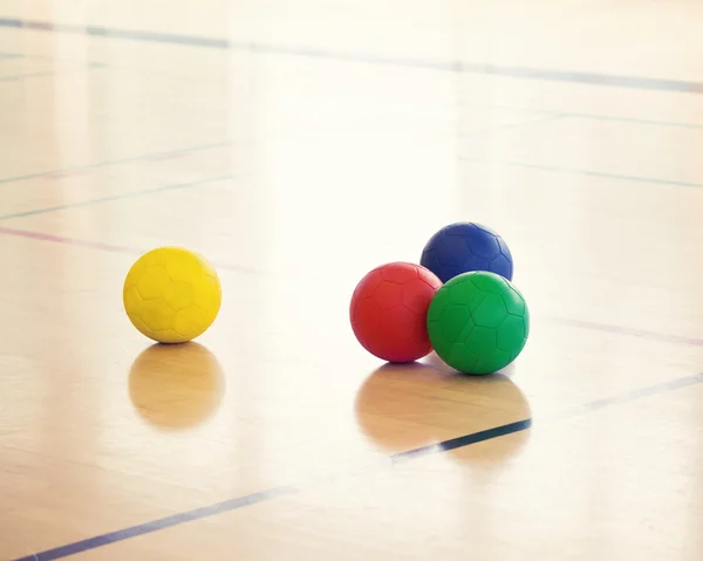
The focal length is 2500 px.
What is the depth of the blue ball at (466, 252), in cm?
916.0
